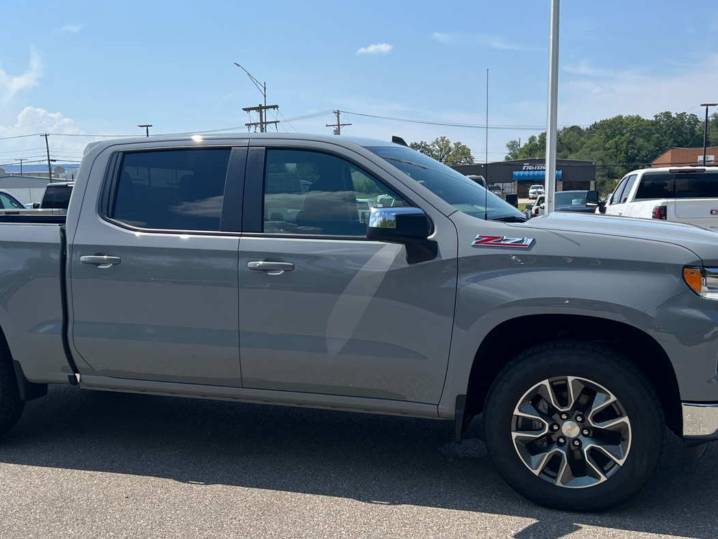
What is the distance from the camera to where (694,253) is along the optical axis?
361 cm

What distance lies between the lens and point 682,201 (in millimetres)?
10748

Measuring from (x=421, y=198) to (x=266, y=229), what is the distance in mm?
887

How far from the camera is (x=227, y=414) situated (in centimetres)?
553

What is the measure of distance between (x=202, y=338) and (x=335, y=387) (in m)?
0.82

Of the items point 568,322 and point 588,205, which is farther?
point 588,205

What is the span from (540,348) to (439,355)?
0.51m

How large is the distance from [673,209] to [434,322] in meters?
7.99

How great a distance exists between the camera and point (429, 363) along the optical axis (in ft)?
12.8

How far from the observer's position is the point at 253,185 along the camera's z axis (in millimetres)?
4253

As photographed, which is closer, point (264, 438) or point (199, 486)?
point (199, 486)

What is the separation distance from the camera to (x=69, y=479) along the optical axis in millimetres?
4246

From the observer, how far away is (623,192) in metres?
14.1

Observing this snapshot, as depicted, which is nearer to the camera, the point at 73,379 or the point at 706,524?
the point at 706,524

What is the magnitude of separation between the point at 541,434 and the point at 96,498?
240 cm

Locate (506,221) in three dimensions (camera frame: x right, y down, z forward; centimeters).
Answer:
(80, -26, 412)

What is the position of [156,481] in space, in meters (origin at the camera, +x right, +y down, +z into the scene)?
(-1.17, 1.22, 4.20)

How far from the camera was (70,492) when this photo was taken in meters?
4.05

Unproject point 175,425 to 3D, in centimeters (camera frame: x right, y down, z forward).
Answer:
(-132, 112, 526)

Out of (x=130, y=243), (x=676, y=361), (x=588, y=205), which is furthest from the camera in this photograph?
(x=588, y=205)

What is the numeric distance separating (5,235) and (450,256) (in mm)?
2772

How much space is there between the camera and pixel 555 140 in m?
16.6

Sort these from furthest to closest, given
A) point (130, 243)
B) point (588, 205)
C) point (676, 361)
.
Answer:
point (588, 205)
point (130, 243)
point (676, 361)
